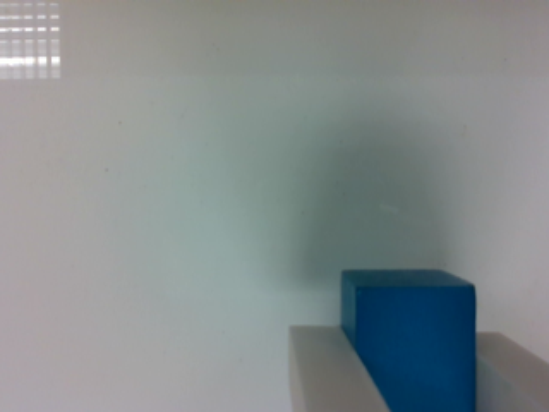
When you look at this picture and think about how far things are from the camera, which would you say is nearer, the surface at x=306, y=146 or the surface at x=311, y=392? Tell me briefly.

That would be the surface at x=311, y=392.

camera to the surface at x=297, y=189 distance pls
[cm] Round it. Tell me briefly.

It's roughly 17 centimeters from the lens.

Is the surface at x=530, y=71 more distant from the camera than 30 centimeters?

No.

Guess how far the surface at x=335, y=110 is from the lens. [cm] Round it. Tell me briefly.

That's 17 centimeters.

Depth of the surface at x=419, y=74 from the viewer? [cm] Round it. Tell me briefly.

17 centimeters or so.

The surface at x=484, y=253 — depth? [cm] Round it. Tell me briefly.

The surface at x=484, y=253 sits about 17 centimeters away.

